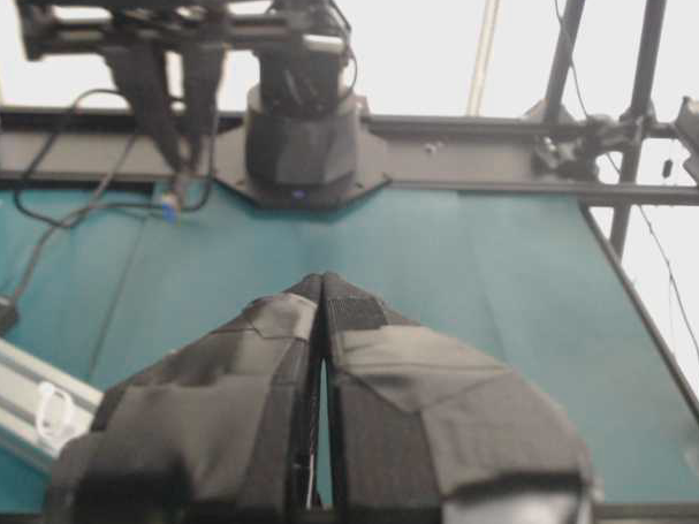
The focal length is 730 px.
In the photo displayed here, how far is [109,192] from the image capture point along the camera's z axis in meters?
0.784

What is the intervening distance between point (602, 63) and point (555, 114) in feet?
1.612

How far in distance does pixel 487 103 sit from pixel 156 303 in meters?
0.983

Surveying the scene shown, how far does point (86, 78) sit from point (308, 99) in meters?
0.811

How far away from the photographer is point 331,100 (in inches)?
28.52

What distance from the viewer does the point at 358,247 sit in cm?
71.5

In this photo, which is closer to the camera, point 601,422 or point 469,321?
point 601,422

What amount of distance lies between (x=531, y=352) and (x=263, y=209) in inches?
12.32

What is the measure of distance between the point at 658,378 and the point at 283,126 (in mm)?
411

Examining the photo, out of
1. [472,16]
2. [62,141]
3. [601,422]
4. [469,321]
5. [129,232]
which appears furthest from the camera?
[472,16]

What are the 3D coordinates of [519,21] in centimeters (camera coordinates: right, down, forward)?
(31.2, -44.1, 134.6)

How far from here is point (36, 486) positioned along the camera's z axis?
1.570 feet

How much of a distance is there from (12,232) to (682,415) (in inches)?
24.52

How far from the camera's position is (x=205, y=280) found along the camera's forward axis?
0.660 meters

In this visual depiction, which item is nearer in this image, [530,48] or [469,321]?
[469,321]

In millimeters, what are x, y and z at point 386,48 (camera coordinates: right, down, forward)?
(69, -399, 1374)

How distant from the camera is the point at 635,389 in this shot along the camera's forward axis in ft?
1.882

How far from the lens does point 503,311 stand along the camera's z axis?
2.111ft

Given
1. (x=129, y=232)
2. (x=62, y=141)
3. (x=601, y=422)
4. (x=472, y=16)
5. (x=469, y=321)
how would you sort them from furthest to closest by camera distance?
(x=472, y=16) → (x=62, y=141) → (x=129, y=232) → (x=469, y=321) → (x=601, y=422)

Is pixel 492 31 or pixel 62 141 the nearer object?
pixel 62 141

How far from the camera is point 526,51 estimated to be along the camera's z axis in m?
1.381

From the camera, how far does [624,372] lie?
1.933ft

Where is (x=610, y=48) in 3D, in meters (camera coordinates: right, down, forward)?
(0.473, -0.386, 1.332)
